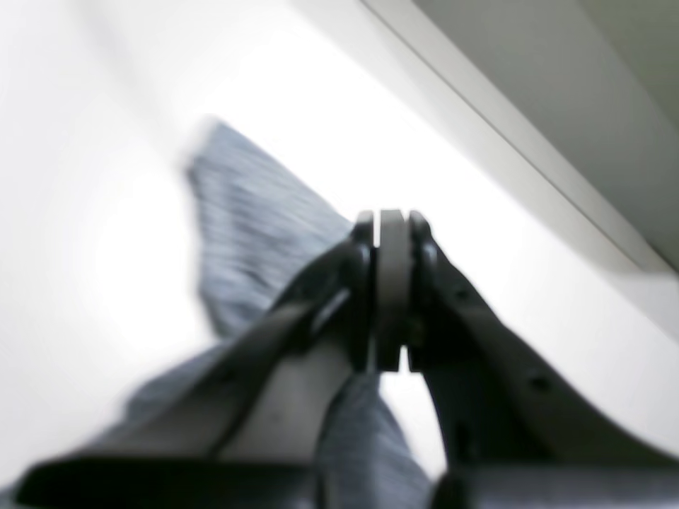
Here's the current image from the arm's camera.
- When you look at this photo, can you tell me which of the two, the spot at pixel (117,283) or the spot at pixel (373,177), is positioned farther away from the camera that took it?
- The spot at pixel (373,177).
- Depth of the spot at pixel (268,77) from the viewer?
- 0.246 m.
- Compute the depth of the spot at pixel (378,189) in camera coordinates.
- 0.256 m.
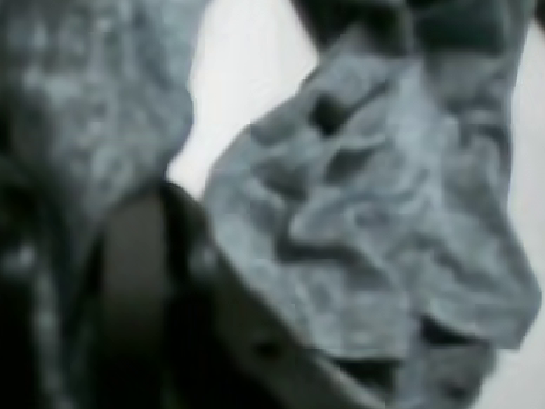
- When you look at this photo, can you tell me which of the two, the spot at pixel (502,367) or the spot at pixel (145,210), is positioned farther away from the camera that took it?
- The spot at pixel (502,367).
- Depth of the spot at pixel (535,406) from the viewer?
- 0.388 m.
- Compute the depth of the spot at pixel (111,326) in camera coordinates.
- 0.093 m.
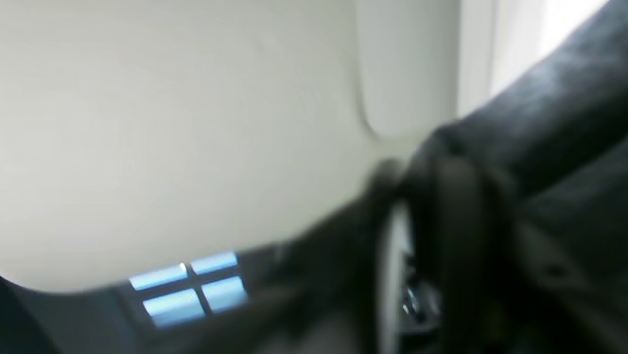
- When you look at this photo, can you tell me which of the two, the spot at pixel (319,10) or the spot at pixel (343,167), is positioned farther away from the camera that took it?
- The spot at pixel (343,167).
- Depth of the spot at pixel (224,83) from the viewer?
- 0.454 m.
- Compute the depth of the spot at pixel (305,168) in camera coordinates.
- 0.512 m.
